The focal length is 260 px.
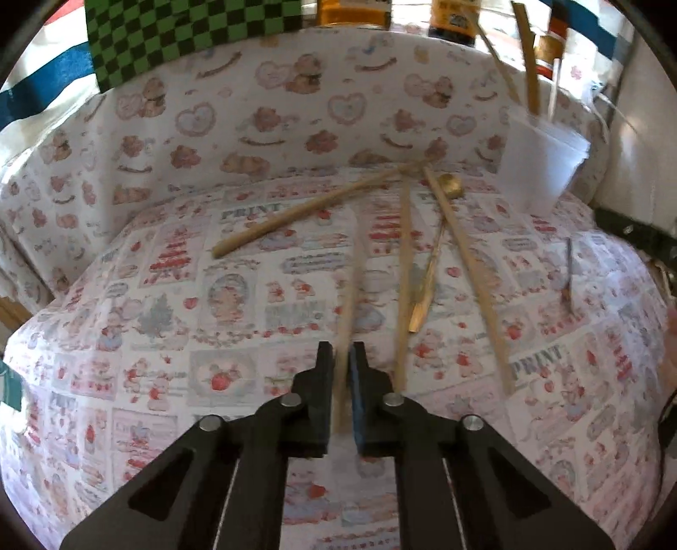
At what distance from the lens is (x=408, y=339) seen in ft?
0.448

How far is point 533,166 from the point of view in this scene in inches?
7.03

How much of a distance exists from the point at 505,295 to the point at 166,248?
26.4cm

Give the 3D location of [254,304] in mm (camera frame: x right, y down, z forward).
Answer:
(-49, 13, 150)

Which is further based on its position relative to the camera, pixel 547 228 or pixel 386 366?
pixel 547 228

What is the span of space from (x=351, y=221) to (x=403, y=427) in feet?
0.522

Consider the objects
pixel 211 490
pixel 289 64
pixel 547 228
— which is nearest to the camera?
pixel 211 490

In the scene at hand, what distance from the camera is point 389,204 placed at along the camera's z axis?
0.690 ft

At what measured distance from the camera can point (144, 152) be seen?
169 millimetres

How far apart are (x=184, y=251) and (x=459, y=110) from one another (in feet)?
0.972

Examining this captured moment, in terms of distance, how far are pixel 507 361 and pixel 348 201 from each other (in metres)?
0.169

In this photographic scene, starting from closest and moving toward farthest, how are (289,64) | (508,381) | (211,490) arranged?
1. (211,490)
2. (508,381)
3. (289,64)

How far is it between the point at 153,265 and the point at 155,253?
15mm

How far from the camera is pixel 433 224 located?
19.5 centimetres

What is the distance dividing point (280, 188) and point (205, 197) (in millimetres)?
78

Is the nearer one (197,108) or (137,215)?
(197,108)

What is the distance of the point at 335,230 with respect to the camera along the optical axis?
189 millimetres

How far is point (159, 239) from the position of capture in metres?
0.189

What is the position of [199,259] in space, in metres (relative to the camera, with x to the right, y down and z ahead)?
(-0.102, -0.018, 0.173)

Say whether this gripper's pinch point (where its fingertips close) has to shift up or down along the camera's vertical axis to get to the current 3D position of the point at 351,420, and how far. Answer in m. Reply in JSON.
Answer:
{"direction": "down", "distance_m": 0.029}

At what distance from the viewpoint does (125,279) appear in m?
0.162

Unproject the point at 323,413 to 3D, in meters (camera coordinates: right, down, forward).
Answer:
(-0.004, 0.040, 0.072)

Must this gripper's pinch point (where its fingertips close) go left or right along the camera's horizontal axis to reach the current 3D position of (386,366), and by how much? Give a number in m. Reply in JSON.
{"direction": "right", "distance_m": 0.026}

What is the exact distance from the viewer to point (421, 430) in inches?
2.37

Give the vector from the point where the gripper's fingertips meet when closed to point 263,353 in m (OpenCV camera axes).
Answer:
(-0.039, 0.003, 0.001)

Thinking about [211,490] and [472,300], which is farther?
[472,300]

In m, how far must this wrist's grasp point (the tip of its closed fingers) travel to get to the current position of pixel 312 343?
0.014
